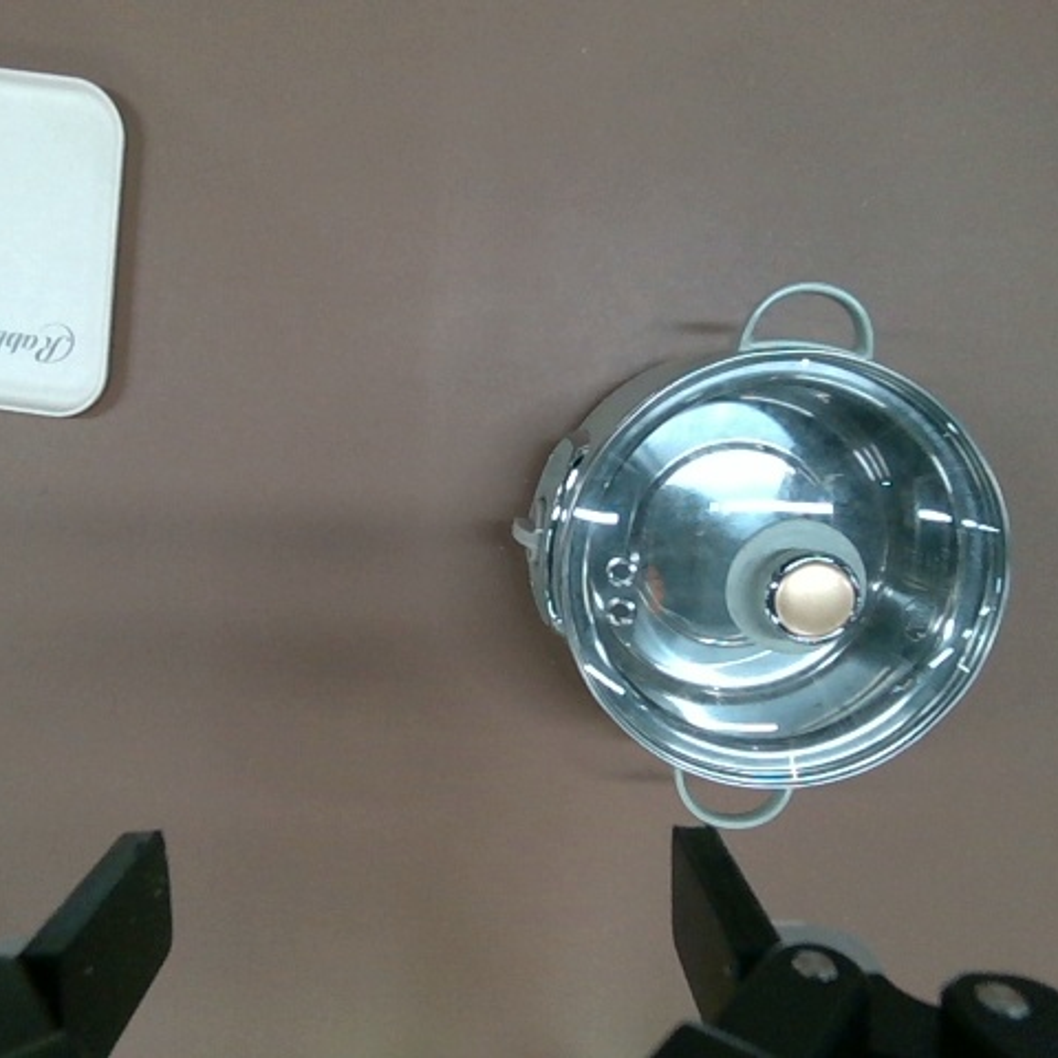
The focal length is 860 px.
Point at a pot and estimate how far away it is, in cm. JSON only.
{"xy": [779, 583], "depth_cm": 41.0}
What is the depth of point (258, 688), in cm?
61.6
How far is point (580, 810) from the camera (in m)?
0.620
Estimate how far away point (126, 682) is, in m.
0.619
